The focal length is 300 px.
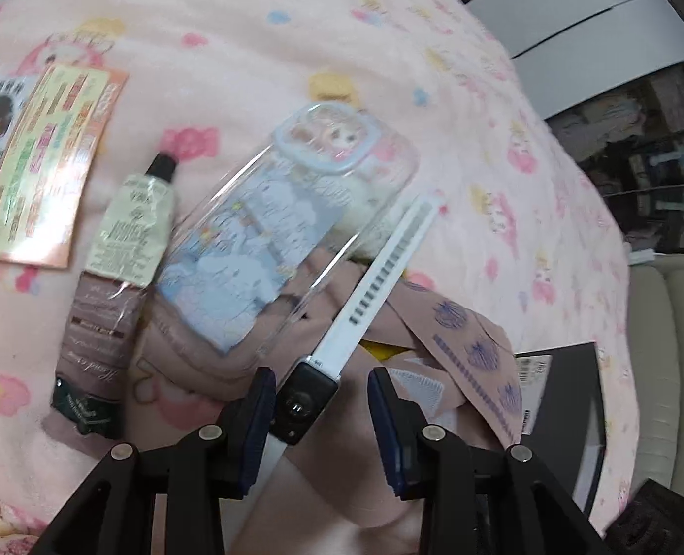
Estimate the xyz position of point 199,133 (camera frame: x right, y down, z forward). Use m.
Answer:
(-0.078, -0.082, 0.143)

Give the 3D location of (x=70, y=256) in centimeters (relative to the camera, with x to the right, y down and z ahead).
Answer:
(-12.1, -1.2, 9.6)

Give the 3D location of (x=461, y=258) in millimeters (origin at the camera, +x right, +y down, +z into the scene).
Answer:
(111, -18, 267)

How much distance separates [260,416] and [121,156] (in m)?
0.137

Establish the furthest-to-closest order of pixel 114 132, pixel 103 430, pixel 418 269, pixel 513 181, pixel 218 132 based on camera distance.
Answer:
pixel 513 181 → pixel 418 269 → pixel 218 132 → pixel 114 132 → pixel 103 430

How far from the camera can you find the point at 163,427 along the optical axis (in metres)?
0.106

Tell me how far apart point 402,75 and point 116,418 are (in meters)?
0.342

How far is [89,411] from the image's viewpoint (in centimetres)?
8.1

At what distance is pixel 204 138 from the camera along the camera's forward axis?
0.144m

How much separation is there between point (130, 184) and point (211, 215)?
0.044 metres

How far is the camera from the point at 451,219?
27.5 centimetres

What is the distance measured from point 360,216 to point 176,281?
0.100m

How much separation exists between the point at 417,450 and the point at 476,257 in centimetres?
24.6

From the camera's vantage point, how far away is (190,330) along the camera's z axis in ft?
0.380

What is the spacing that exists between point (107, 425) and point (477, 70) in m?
0.721

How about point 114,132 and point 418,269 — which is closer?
point 114,132

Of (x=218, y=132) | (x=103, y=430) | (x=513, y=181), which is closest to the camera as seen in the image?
(x=103, y=430)

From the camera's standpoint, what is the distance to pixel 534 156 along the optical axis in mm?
424

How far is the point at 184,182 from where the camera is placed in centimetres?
13.3

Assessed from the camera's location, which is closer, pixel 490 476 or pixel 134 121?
pixel 490 476

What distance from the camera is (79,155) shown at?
0.097 meters

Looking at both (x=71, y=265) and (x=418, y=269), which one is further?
(x=418, y=269)

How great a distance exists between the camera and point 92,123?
10.0 cm
